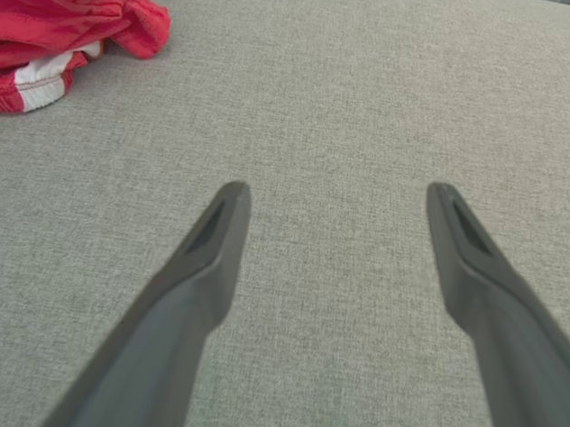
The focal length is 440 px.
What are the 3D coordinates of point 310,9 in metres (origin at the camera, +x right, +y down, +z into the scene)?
(0.020, -0.156, 0.322)

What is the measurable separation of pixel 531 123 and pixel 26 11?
0.975 ft

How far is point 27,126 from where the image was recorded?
253 mm

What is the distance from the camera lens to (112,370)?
0.220 ft

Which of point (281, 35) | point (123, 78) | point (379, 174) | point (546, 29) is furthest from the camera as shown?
point (546, 29)

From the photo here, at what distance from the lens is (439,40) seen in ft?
1.017

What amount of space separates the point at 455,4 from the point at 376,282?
274 mm

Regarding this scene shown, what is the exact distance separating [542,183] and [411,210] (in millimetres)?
84

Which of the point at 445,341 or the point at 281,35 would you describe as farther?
the point at 281,35

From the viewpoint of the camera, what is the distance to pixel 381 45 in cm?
30.1

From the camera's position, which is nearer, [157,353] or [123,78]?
[157,353]

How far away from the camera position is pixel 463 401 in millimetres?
188

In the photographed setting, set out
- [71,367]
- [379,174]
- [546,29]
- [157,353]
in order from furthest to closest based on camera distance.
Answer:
[546,29], [379,174], [71,367], [157,353]

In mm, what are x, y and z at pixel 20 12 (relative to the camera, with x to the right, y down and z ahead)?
(-134, -103, 223)

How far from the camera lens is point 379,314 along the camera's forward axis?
0.665 ft

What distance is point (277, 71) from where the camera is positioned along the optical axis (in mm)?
280

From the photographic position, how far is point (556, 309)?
205 mm

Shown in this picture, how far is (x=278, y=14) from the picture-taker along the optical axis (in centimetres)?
31.6

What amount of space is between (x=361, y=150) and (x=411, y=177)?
1.27 inches

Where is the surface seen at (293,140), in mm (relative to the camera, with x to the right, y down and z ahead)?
(5, -42, 250)

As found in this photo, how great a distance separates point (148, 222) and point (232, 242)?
0.143 m

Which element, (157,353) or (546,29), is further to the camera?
(546,29)

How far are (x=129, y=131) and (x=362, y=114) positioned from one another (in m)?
0.135
